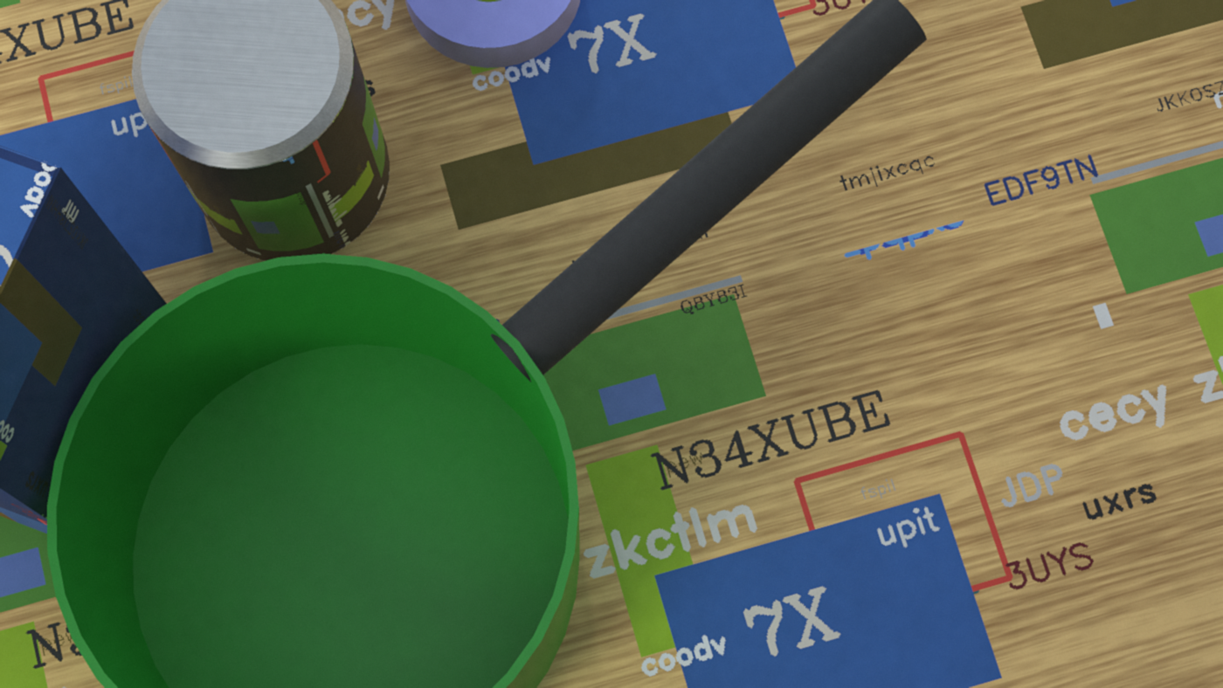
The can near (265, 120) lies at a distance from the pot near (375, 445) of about 5.5 inches.
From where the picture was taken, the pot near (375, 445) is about 29.3 inches away.
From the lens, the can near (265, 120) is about 26.2 inches away.
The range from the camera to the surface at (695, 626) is 28.7 inches.
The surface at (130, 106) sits 31.0 inches from the camera.
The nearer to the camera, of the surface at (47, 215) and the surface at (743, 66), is the surface at (47, 215).
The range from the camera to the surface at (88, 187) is 30.7 inches.
